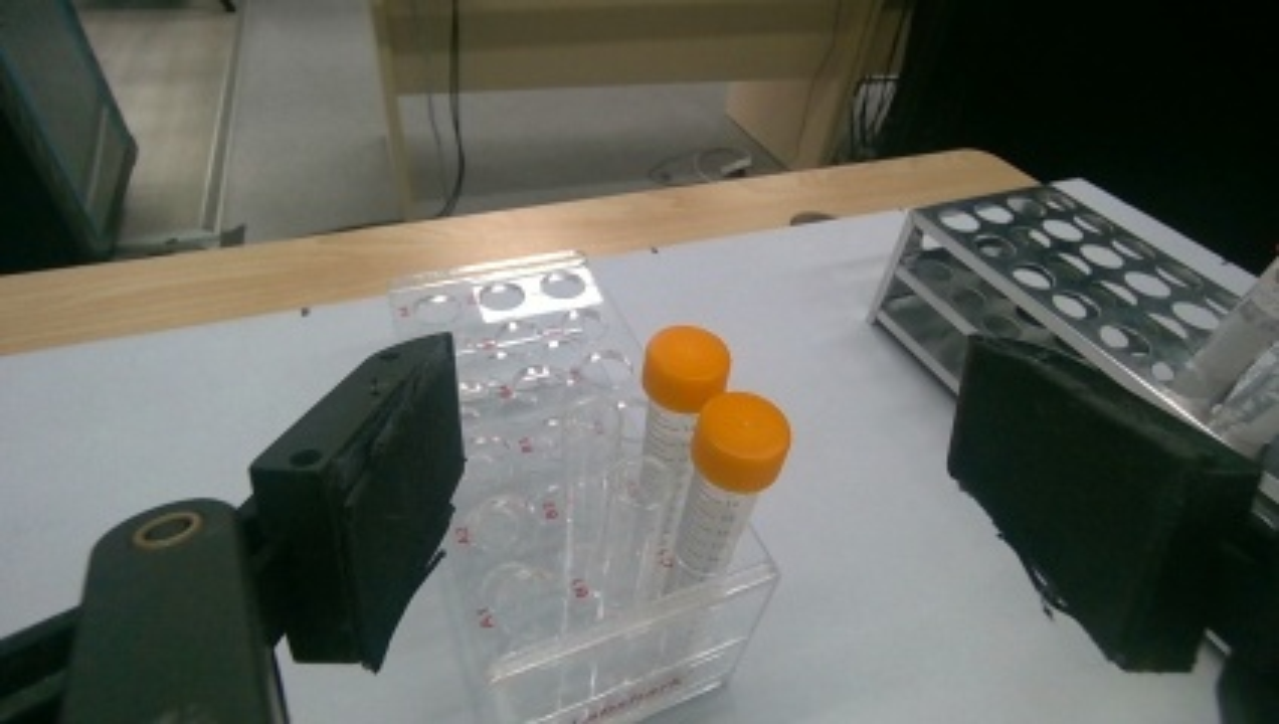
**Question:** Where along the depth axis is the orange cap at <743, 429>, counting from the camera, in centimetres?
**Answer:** It's roughly 14.1cm from the lens.

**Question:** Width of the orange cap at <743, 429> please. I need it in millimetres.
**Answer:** Close to 19mm.

